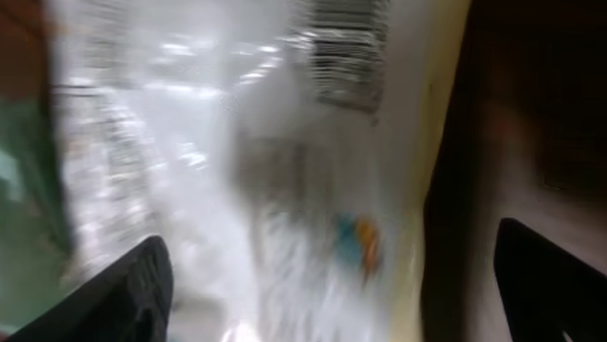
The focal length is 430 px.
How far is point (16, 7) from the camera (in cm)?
24.3
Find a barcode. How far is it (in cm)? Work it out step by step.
Location: (342, 31)
Edges: (305, 45), (383, 52)
Apparent size = sqrt((383 - 305)^2 + (52 - 45)^2) = 78 px
Real size: about 1.6 cm
Distance = focal length * real size / apparent size = 430 * 1.6 / 78 = 8.8 cm
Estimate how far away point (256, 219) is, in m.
0.105
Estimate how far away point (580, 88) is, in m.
0.102
